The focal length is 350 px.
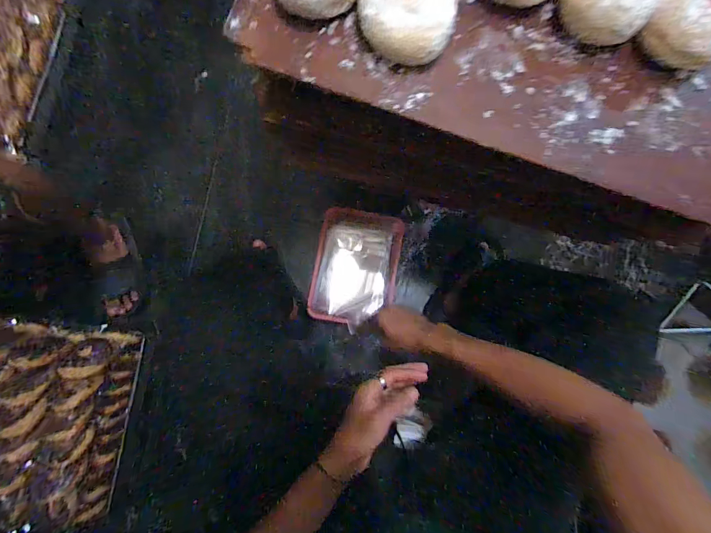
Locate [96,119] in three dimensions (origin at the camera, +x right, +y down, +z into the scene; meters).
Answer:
(-0.765, -0.435, 1.030)

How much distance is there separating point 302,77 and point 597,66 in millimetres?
294

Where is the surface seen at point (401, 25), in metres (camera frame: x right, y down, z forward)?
(0.041, -0.212, 0.306)

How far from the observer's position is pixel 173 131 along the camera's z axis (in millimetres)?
1176

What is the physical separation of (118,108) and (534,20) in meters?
1.186

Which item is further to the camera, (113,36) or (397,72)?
(113,36)

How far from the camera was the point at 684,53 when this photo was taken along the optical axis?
326mm

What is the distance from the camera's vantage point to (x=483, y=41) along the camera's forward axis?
34.8cm

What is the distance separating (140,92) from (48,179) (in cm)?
39.3

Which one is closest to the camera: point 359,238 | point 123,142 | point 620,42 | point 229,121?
point 620,42

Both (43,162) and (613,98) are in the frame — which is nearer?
(613,98)

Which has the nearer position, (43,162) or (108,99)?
(43,162)

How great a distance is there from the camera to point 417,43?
311 mm

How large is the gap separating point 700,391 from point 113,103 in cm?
157.0

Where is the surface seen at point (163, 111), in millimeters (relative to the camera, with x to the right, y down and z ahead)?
(-630, -507, 1144)

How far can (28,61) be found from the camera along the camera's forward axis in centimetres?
87.3

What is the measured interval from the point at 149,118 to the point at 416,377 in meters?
1.196

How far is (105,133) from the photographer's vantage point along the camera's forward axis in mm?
1055

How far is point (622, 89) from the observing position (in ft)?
1.146

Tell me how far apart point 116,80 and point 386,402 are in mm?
1240

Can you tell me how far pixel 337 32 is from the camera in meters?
0.338

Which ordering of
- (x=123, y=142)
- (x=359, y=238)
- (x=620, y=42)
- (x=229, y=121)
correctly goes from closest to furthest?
(x=620, y=42) → (x=359, y=238) → (x=229, y=121) → (x=123, y=142)

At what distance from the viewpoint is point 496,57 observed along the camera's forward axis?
348mm
